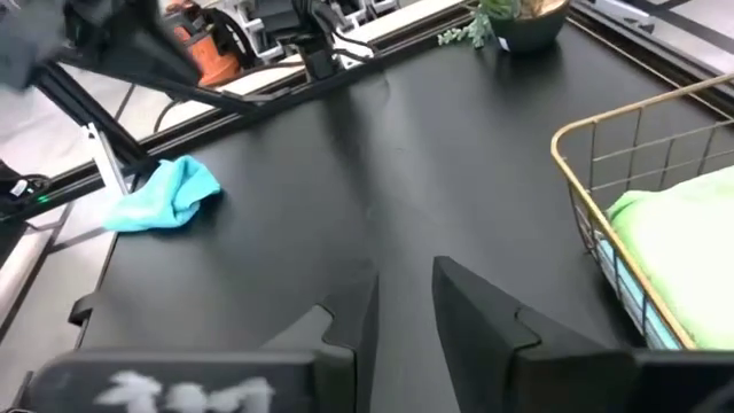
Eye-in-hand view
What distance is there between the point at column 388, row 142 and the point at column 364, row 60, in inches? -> Approximately 7.8 inches
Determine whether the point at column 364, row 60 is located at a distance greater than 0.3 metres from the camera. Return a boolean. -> True
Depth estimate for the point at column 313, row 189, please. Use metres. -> Approximately 0.466 metres
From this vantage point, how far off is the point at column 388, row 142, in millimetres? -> Approximately 479 millimetres
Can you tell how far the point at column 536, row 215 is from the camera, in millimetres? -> Approximately 345 millimetres
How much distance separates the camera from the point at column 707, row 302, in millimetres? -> Approximately 209 millimetres
